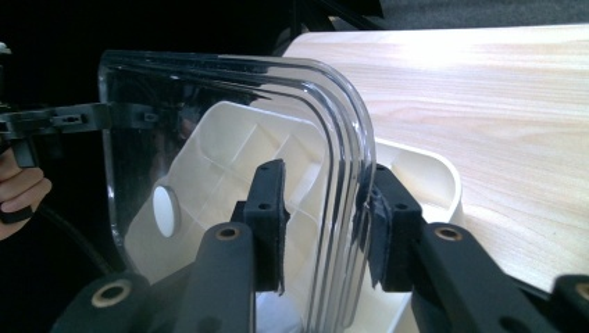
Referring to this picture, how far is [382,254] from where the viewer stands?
8.0cm

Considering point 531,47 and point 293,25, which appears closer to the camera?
point 531,47

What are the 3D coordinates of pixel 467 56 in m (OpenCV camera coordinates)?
(0.167, -0.106, 0.286)

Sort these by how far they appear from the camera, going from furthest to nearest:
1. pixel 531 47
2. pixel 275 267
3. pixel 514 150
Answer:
pixel 531 47 > pixel 514 150 > pixel 275 267

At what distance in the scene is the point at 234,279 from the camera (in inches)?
2.20

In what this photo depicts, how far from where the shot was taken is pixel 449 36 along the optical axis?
0.308 meters

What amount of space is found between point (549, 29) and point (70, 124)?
421 mm

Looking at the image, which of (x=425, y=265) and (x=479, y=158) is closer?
(x=425, y=265)

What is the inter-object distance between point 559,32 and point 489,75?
0.188ft

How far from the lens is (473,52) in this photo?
0.284m

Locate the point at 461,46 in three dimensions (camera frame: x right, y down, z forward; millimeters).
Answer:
(166, -118, 294)

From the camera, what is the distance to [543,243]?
0.630 feet

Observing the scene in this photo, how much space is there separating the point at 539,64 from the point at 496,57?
0.110 ft

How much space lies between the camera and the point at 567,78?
0.748 ft

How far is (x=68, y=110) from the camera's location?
0.866 ft

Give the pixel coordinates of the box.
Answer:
(229, 146)

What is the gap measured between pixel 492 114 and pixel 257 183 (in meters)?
0.242

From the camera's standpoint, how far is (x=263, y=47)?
1332mm
